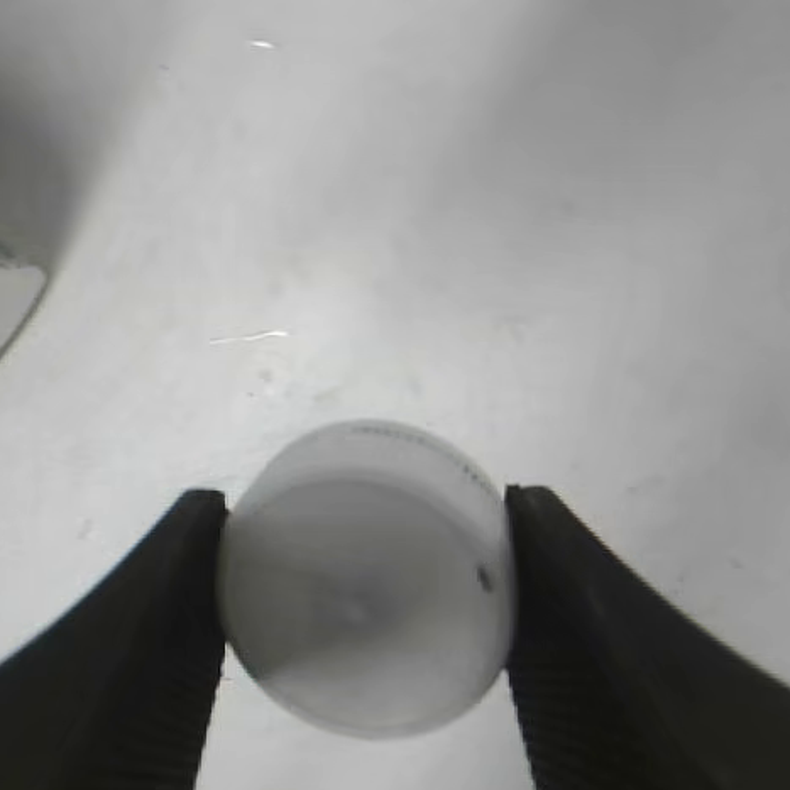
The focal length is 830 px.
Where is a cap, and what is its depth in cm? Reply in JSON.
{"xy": [366, 577], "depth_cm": 9.6}
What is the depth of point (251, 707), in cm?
26.4
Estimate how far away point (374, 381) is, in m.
0.225
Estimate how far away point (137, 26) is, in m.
0.202
